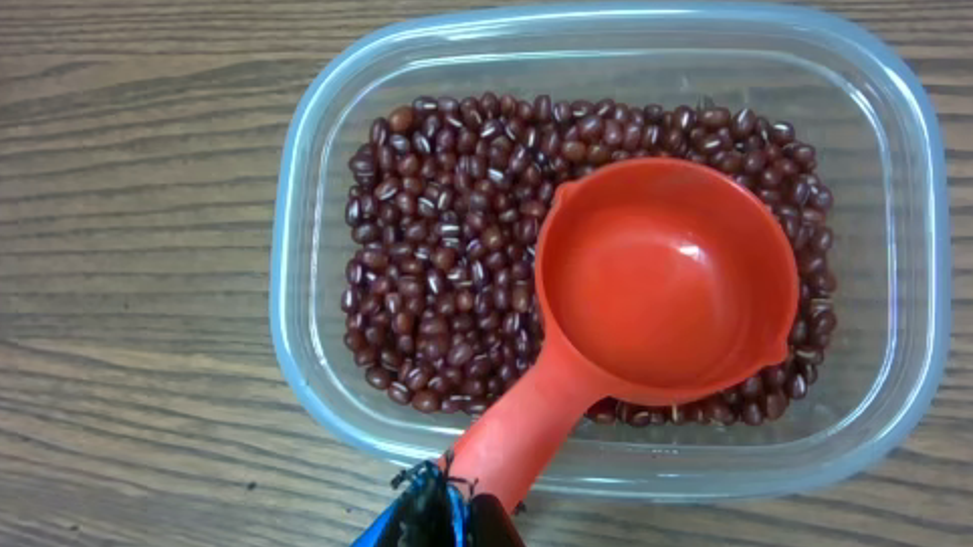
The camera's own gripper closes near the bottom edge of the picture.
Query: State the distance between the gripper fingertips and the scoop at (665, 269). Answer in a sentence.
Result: Right now, the scoop at (665, 269) is 9.0 centimetres from the gripper tips.
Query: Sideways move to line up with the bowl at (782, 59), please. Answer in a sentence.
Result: To be in line with the bowl at (782, 59), the fingertips should slide 7.8 centimetres right.
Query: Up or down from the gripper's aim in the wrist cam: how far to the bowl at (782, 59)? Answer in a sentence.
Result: In the wrist view, the vertical jog that puts the tool tip in line with the bowl at (782, 59) is 5.5 centimetres up.
